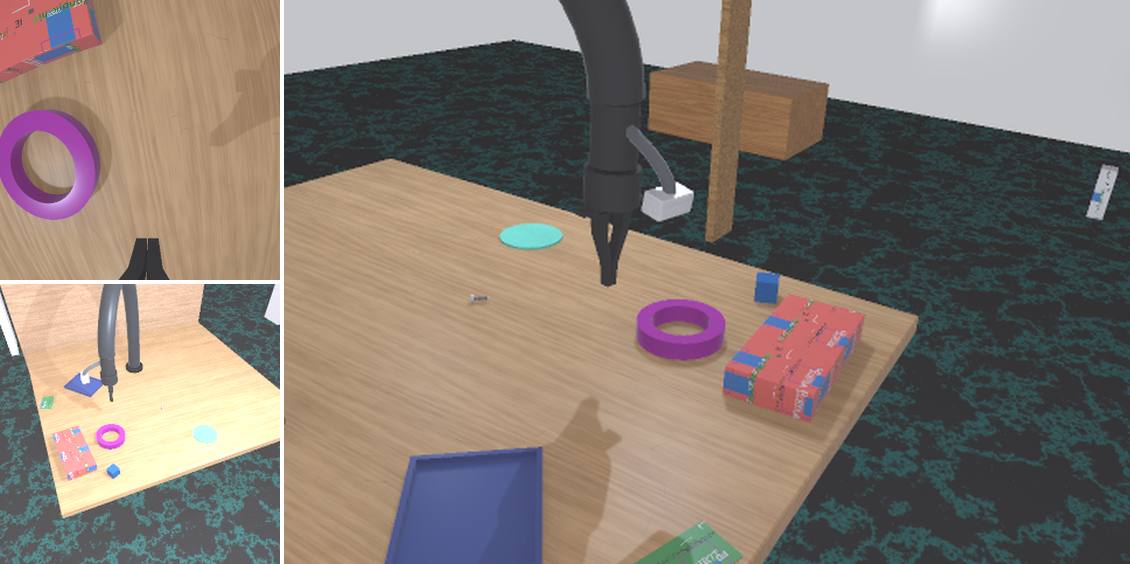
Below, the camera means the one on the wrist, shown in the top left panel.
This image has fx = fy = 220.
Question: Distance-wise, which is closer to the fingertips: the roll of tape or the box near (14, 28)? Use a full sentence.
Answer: The jaws are nearer to one of the roll of tape and the box near (14, 28), namely the roll of tape.

